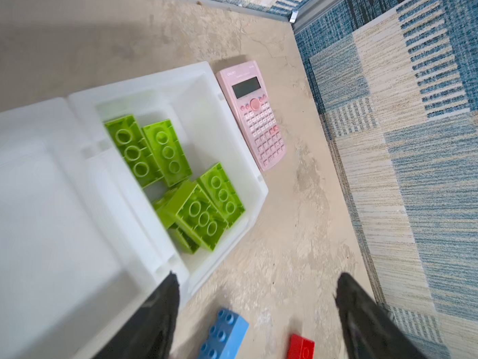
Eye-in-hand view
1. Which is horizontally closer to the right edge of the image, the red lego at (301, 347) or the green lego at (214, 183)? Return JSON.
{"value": "the red lego"}
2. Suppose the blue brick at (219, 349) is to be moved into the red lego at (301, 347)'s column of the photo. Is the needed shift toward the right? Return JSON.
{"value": "yes"}
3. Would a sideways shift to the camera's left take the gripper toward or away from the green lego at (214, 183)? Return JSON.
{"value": "toward"}
